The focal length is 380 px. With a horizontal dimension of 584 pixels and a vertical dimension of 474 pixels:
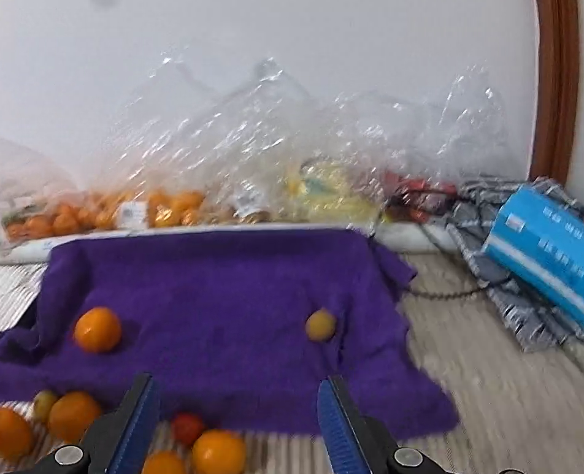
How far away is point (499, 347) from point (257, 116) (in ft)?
1.24

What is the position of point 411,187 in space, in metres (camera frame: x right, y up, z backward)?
(0.143, 0.060, -0.432)

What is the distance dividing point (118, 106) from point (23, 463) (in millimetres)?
477

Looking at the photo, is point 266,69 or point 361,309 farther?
point 266,69

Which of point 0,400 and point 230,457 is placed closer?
point 230,457

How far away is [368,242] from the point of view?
1.233 feet

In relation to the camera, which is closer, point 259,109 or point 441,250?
point 441,250

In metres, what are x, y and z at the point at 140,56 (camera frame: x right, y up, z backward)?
(-0.201, 0.263, -0.461)

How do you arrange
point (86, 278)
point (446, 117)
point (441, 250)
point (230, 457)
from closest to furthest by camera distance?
1. point (230, 457)
2. point (86, 278)
3. point (441, 250)
4. point (446, 117)

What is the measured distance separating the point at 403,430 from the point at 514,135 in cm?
53.7

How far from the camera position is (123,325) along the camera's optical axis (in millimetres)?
320

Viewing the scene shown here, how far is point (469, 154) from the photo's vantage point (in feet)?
1.60

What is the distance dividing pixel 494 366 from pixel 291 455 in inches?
7.27

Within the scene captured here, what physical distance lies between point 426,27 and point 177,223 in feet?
1.47

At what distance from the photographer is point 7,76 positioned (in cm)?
43.9

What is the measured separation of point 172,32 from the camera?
17.71 inches

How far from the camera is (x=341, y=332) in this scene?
30.0 centimetres

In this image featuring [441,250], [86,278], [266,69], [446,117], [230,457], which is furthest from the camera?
[266,69]

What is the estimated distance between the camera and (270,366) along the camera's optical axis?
27.7cm

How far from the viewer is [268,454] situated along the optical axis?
0.722 ft

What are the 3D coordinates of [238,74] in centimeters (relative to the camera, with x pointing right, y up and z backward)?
(-6.7, 22.6, -48.6)

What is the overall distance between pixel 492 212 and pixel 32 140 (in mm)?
673

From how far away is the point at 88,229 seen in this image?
0.49 m
